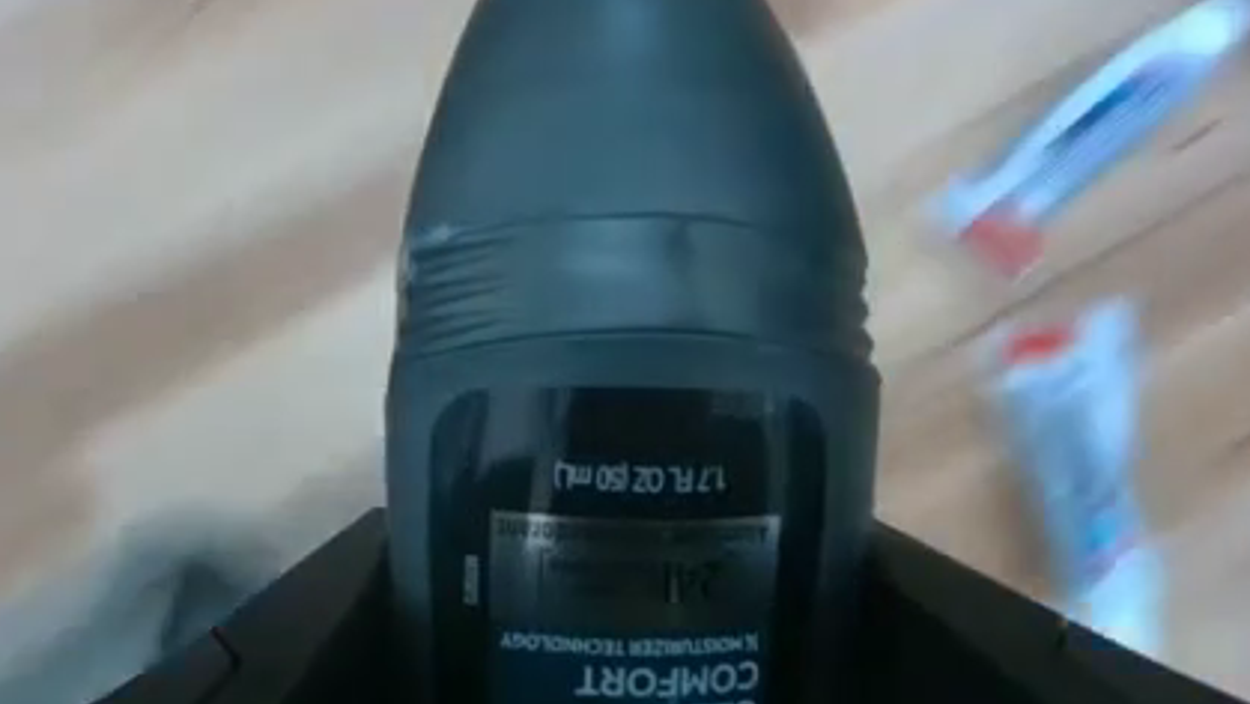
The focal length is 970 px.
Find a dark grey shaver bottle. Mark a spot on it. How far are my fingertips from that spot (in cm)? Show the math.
Where the fingertips would meet: pixel (614, 530), depth ≈ 11.0 cm
Dark grey shaver bottle: pixel (633, 395), depth ≈ 7.3 cm
Ahead = object depth - fingertip depth = 7.3 - 11.0 = -3.7 cm
Right of the fingertips ≈ -0.2 cm
Down from the fingertips ≈ -1.6 cm
Straight-line distance = sqrt(ahead^2 + right^2 + down^2) = sqrt((-3.7)^2 + (-0.2)^2 + (-1.6)^2) = 4.0 cm
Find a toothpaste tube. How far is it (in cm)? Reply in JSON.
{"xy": [1066, 386], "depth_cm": 28.1}
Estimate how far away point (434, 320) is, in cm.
8.2
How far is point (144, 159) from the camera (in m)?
0.294
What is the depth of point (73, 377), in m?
0.288
